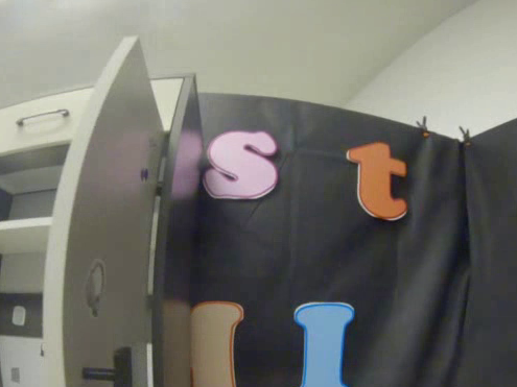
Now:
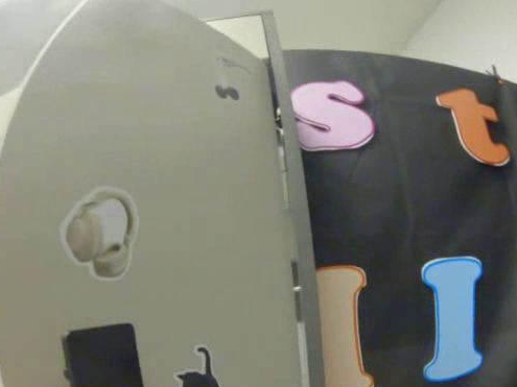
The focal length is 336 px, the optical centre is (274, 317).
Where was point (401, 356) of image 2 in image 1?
[269, 382]
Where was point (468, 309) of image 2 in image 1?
[336, 348]
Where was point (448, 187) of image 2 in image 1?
[335, 237]
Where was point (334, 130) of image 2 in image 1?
[241, 180]
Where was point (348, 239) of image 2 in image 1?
[233, 279]
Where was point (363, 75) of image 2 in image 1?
[284, 126]
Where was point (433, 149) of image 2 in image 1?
[329, 202]
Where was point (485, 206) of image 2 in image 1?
[370, 256]
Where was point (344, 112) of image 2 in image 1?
[254, 162]
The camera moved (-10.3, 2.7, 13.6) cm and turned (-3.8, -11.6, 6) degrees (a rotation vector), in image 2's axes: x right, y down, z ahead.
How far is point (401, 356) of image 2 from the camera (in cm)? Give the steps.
Same point in image 1: (269, 382)
Lens distortion: too large to triangulate
Depth: about 68.9 cm
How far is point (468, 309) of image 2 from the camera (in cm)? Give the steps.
Same point in image 1: (336, 348)
Lens distortion: too large to triangulate
Depth: about 66.3 cm
